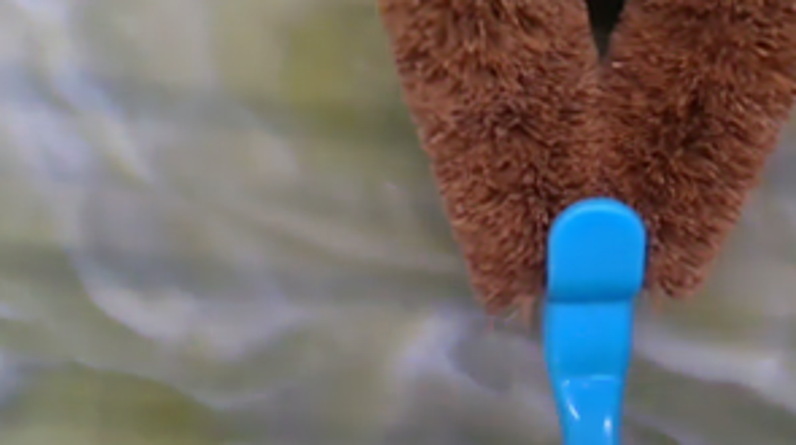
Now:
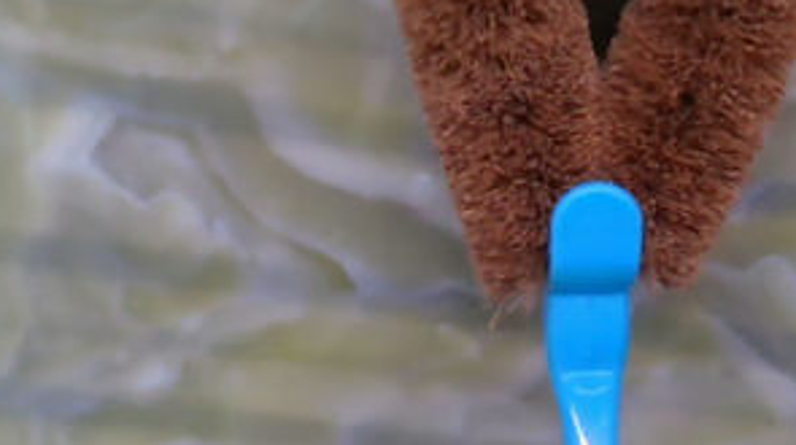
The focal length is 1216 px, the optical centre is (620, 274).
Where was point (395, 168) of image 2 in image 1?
[737, 357]
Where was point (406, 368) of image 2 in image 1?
out of view
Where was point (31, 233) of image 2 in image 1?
[379, 424]
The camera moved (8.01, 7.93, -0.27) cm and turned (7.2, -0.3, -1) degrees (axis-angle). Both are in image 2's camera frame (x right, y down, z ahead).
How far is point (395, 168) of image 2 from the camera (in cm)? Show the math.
In image 1: (737, 357)
Lens distortion: small
Without the rotation = (737, 357) rotated by (-7.2, 0.3, 1) degrees = (743, 515)
Shift in x = 743 − 395 = 348 px
Pixels from centre = 743 − 620 = 123 px
Depth = (focal length × move right − pixels from centre × move ahead) ÷ shift = (1216 × 8.01 − 123 × (-0.27)) ÷ 348 = (9740.16 − (-33.21)) ÷ 348 = 9773.37 ÷ 348 = 28.1 cm
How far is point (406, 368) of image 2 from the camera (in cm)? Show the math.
In image 1: out of view, so can't triangulate
Estimated depth ≈ 30.0 cm
